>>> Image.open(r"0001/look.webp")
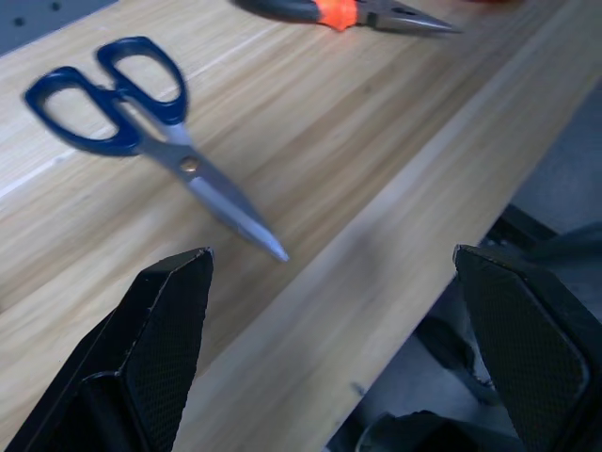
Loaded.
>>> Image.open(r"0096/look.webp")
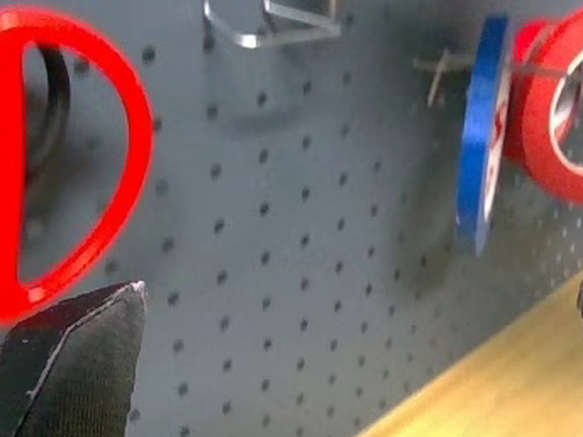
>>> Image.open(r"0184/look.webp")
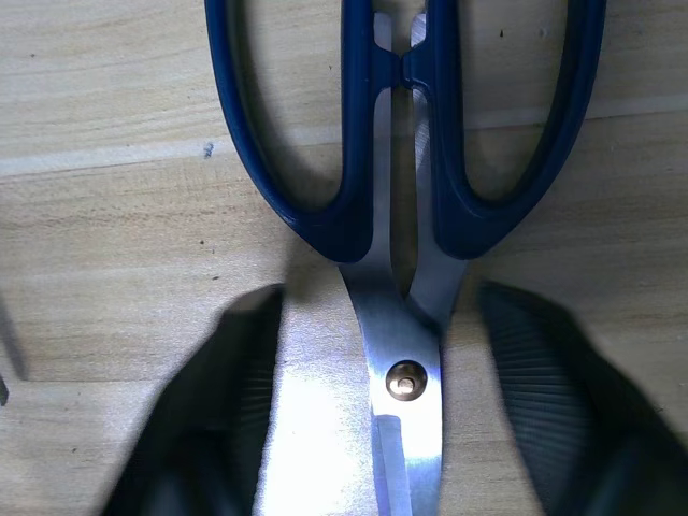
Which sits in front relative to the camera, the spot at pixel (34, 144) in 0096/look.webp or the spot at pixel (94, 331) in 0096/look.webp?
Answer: The spot at pixel (94, 331) in 0096/look.webp, it seems.
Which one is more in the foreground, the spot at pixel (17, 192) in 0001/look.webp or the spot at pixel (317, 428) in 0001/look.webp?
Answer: The spot at pixel (317, 428) in 0001/look.webp.
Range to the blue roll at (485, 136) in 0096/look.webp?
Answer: The depth is 27.4 centimeters.
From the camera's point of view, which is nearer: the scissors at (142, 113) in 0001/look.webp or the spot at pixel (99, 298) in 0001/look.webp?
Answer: The spot at pixel (99, 298) in 0001/look.webp, I think.
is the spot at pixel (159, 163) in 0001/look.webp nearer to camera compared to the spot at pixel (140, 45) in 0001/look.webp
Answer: yes
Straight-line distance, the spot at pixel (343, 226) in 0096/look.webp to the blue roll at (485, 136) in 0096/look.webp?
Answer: ~8.6 centimeters
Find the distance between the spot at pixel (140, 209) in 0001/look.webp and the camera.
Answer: Around 18.8 centimeters.
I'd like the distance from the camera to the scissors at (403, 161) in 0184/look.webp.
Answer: 10.1 centimeters or so.
